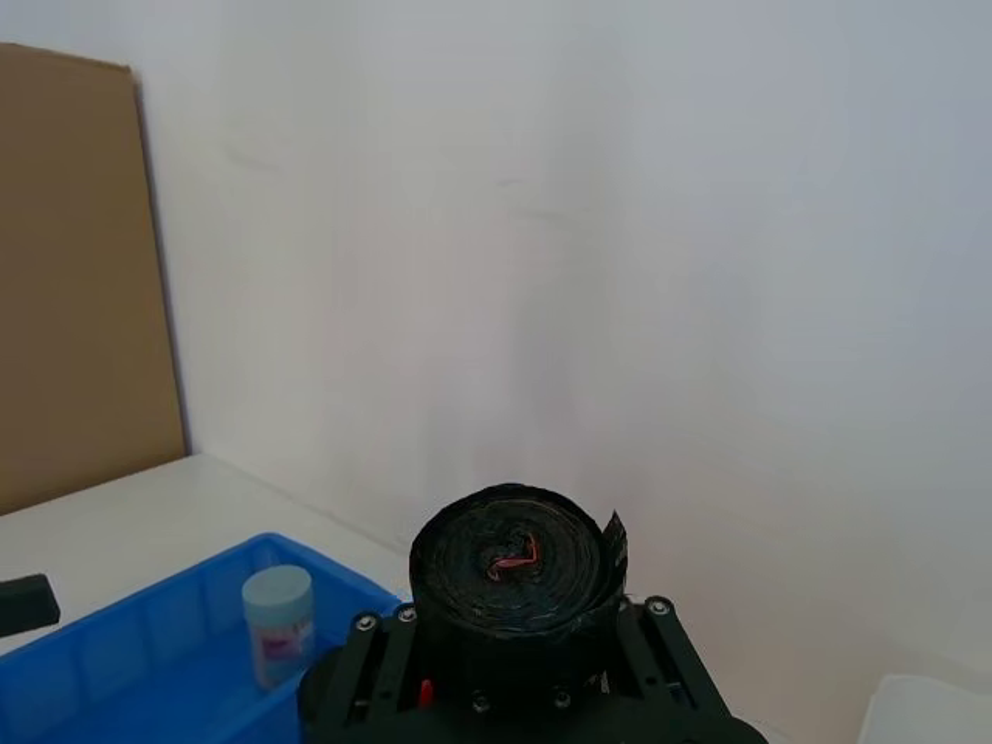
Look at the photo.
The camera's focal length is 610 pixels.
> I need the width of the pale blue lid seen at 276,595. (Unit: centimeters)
4.7 cm wide.
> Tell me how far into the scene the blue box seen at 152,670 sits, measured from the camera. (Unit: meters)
Looks like 0.467 m.
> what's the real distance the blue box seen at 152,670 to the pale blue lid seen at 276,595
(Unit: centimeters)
About 12.9 cm apart.
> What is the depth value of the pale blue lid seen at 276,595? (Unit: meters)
That's 0.440 m.
